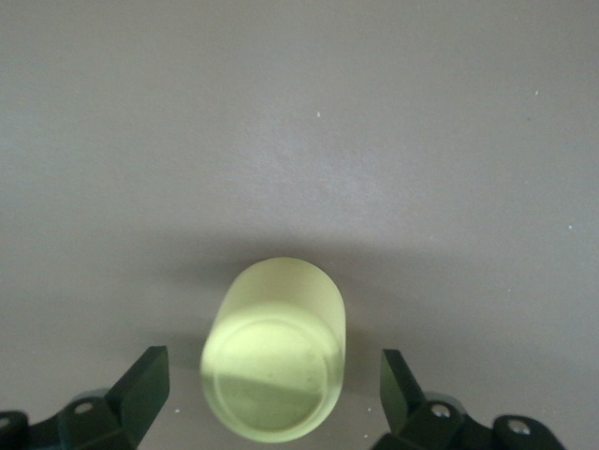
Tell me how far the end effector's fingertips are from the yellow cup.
approx. 2.9 centimetres
